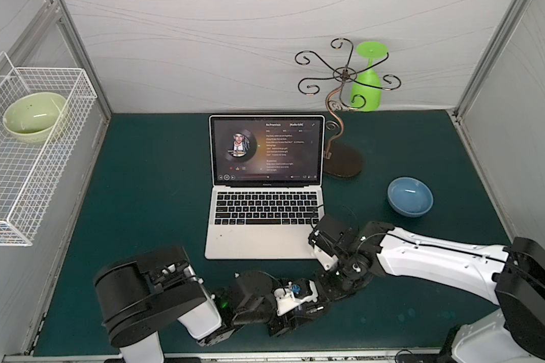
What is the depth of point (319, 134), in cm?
98.8
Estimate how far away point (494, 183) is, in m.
1.12
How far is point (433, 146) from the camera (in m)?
1.17
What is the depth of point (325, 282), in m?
0.75
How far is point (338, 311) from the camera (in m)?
0.83
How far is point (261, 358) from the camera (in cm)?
78.2
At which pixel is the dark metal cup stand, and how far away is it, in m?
(345, 161), 1.099 m
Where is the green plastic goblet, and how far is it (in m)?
(365, 92), 0.976 m
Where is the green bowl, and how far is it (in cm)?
(30, 117), 74.6 cm
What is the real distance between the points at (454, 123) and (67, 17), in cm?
120.4
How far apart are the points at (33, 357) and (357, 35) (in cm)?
111.7
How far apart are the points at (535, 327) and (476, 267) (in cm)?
8.4
